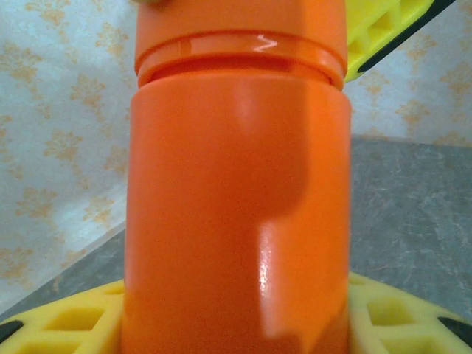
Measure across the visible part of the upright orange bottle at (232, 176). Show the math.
True span ≈ 4.7 cm
Edge pixels: (129, 176), (349, 177)
Apparent span = √((349 − 129)² + (177 − 176)²) = 220 px
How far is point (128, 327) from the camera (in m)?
0.061
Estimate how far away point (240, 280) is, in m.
0.052
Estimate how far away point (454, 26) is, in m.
0.466
